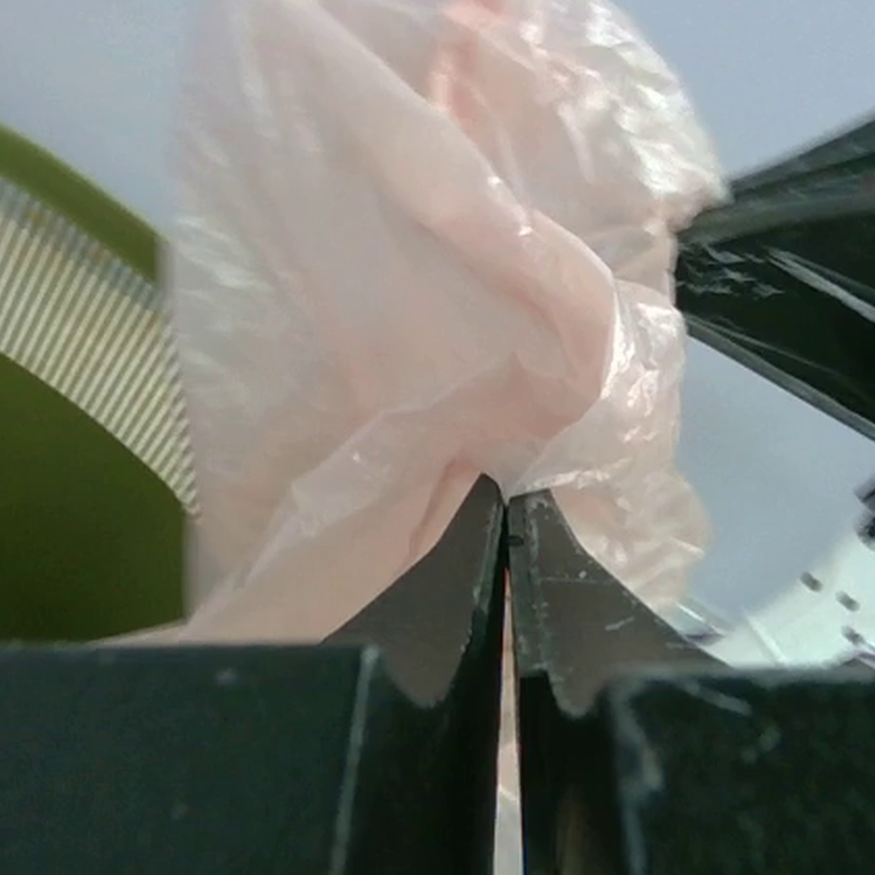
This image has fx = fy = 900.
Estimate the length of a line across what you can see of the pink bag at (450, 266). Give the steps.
Real size ~ 10.1 cm
Edges: (169, 266), (670, 266)
Size in the image = 670 - 169 = 501 px
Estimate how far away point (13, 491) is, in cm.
44.8
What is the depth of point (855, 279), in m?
0.188
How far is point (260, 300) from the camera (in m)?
0.176
